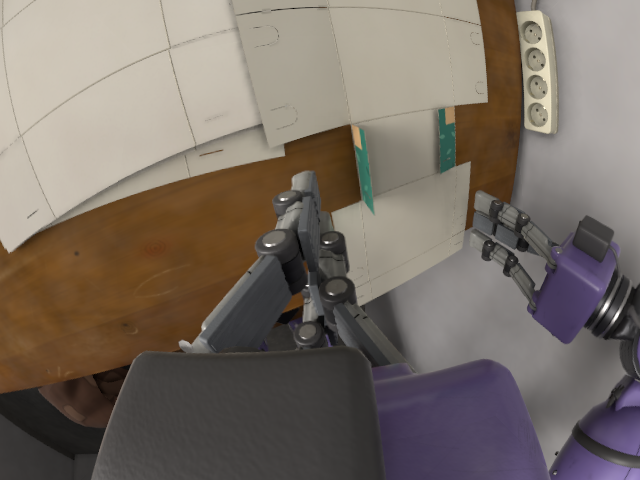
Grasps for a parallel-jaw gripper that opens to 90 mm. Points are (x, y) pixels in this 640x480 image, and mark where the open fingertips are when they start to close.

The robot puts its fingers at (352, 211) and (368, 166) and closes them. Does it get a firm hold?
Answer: No

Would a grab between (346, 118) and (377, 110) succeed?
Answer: No

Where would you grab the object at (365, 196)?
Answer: [[342, 172], [371, 162]]

